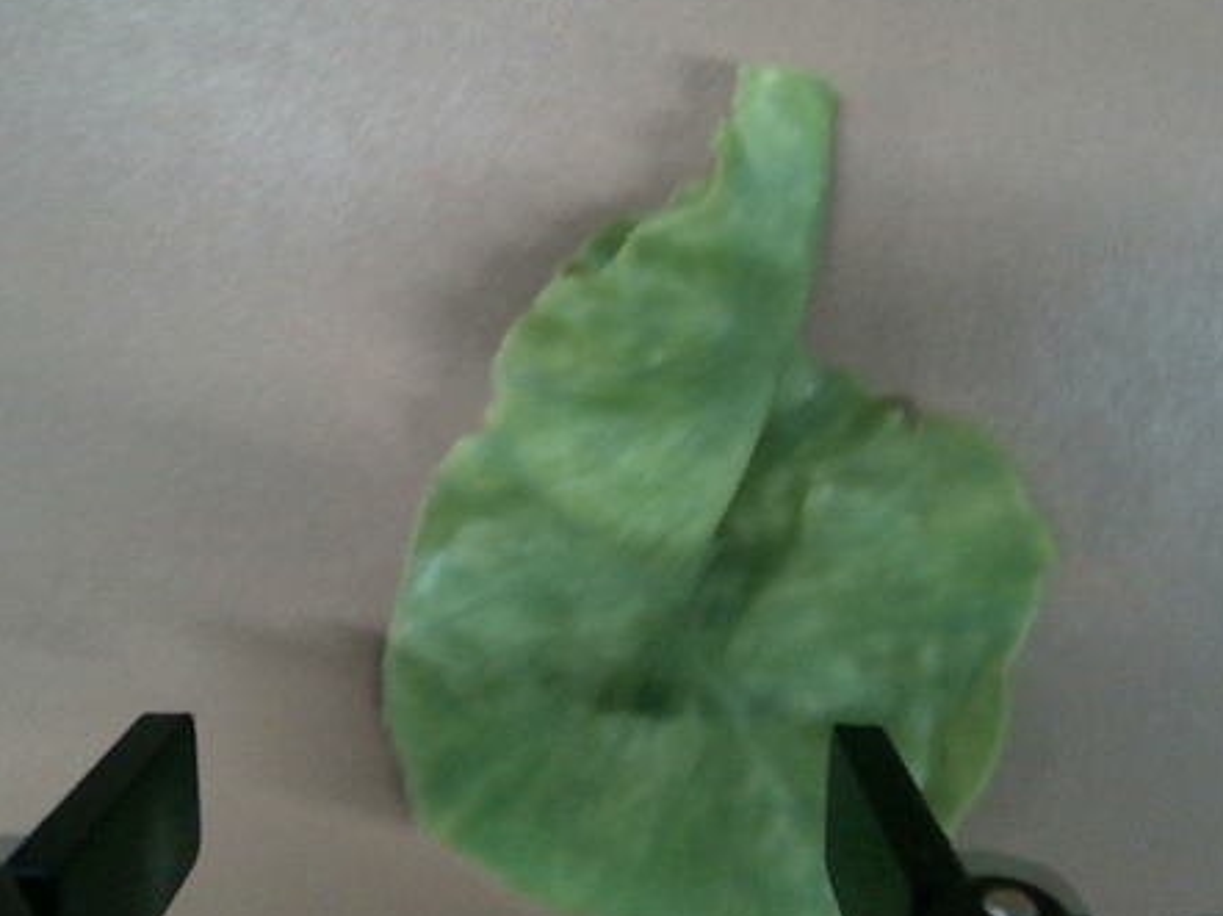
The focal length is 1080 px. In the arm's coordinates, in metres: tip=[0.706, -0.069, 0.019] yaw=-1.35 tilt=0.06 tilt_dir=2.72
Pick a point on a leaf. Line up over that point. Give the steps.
Leaf: at (712, 579)
Going straight down, the gripper lands at: (524, 719)
Error right in the image ≈ 0.031 m
Error up in the image ≈ 0.024 m
Image right, in the arm's axes = (cos(yaw), sin(yaw)) = (cos(-1.35), sin(-1.35)) = (0.219, -0.976)
Image up, in the arm's axes = (-sin(yaw), cos(yaw)) = (0.976, 0.219)
Move = error right × image right + error up × image up = 0.031 × (0.219, -0.976) + 0.024 × (0.976, 0.219) = (0.030, -0.025) m
Target = tip + move = (0.706, -0.069) + (0.030, -0.025) = (0.736, -0.094) m
Distance to move = √(0.030² + (-0.025)²) = 0.039 m
Lined up before the move (within 0.02 m)? 0.039 ≥ 0.02, so no
